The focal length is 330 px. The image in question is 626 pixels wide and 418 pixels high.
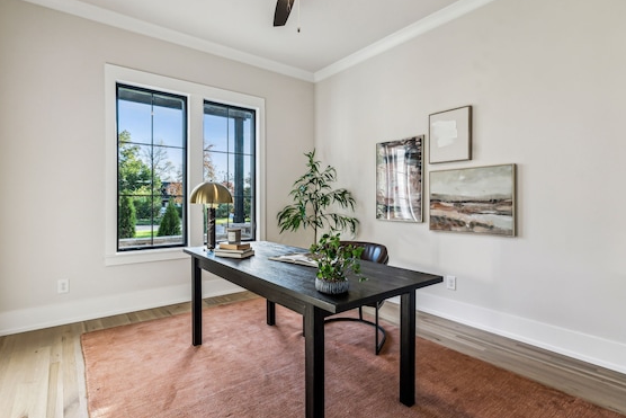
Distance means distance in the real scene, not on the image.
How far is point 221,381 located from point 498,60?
3.21 m

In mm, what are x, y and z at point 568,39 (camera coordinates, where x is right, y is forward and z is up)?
(1821, 2497, 1213)

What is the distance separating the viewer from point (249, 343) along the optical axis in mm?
2586

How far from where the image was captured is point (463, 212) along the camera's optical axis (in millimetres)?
3053

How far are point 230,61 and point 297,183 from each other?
5.64 feet

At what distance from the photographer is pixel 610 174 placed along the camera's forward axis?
2331 mm

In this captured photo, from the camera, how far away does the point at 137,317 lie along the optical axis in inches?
123

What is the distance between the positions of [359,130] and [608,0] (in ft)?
7.43

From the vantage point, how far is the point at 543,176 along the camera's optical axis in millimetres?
2620

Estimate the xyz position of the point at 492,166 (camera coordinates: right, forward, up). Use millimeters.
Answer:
(1483, 2866, 357)

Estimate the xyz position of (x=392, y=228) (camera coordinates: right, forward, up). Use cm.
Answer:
(85, 370, -21)

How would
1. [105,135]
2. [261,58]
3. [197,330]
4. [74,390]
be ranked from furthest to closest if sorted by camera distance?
1. [261,58]
2. [105,135]
3. [197,330]
4. [74,390]

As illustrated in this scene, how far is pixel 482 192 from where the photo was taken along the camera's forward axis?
2918 millimetres

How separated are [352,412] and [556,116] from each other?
2.47m

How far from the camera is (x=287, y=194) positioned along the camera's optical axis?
4443 mm

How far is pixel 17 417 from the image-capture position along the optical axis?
166 cm

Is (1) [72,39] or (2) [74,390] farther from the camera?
(1) [72,39]

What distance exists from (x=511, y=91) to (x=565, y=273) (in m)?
1.45

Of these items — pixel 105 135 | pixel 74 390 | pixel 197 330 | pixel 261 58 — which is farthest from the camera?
pixel 261 58

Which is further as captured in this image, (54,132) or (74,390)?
(54,132)

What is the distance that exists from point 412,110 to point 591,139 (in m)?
1.49

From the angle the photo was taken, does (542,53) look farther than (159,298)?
No

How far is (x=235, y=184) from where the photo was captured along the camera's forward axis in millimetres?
4086
